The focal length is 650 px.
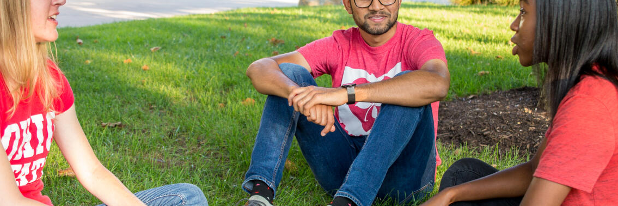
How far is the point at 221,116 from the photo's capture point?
4.70 metres

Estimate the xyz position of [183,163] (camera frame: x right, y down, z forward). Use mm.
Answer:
(-741, 358, 3916)

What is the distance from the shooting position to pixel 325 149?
3069mm

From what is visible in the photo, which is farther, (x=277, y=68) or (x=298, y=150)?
(x=298, y=150)

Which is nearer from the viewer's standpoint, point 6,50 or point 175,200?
point 6,50

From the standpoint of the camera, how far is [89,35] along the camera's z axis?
8.28 meters

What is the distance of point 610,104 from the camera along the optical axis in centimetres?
179

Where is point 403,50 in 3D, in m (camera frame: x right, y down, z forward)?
(0.48, -0.26, 3.24)

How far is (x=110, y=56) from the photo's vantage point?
677 cm

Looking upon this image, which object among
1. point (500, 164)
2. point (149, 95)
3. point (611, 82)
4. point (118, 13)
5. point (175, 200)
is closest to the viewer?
point (611, 82)

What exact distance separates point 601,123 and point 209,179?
7.83 feet

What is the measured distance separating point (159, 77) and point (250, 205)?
10.7 ft

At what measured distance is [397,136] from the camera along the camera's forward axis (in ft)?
9.06

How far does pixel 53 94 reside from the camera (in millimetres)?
2207

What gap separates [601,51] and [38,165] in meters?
1.82

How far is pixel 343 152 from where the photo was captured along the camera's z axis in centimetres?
312

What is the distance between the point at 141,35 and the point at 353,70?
5.53 meters

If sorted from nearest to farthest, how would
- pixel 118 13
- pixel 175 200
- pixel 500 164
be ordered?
pixel 175 200, pixel 500 164, pixel 118 13

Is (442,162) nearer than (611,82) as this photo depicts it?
No

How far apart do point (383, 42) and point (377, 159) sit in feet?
2.51

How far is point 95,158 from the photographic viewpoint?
8.06ft

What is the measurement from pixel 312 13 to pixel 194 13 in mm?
2661

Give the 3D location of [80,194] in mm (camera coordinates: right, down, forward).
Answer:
(-1138, 456, 3327)
